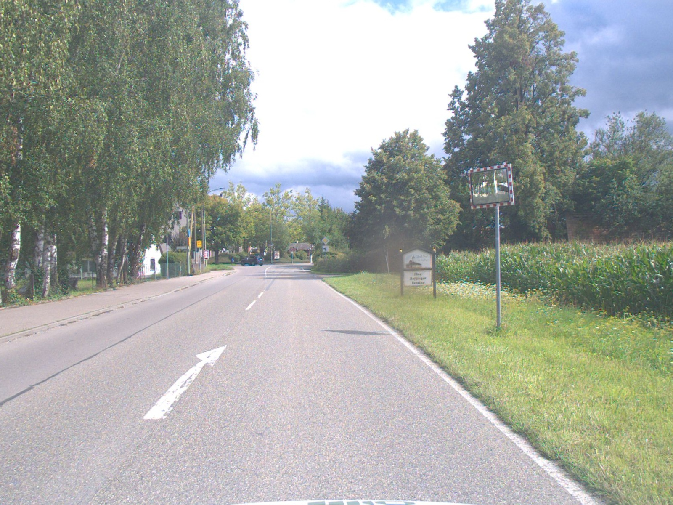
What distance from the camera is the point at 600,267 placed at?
1928 centimetres

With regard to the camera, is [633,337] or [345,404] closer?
[345,404]

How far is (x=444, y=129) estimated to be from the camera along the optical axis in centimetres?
6136

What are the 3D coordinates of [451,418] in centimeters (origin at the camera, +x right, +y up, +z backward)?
(107, -147, -633)

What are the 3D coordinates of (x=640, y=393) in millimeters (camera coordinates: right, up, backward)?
(3342, -1475, -7532)

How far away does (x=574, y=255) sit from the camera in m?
22.8

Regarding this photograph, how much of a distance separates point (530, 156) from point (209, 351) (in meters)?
46.6

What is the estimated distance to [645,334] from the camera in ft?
41.1

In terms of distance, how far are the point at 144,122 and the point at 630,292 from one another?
1753 centimetres

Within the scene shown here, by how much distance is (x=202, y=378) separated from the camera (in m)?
8.13

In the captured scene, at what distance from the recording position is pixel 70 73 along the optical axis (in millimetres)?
14186

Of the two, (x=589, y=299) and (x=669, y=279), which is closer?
(x=669, y=279)

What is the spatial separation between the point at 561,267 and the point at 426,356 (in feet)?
42.9

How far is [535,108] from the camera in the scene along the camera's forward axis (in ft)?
187

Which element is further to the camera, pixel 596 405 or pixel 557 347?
pixel 557 347

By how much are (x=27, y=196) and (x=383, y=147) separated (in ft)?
114

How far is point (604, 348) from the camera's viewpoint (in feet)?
35.0

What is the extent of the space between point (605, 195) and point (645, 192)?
3.73 meters

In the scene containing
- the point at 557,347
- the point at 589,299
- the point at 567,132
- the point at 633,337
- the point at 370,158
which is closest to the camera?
the point at 557,347

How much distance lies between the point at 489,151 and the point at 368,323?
4868 centimetres

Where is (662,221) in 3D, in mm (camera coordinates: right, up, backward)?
(26670, 2463, -56023)

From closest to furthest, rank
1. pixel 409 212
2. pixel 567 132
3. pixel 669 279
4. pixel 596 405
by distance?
pixel 596 405 < pixel 669 279 < pixel 409 212 < pixel 567 132

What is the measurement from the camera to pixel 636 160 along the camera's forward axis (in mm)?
59092
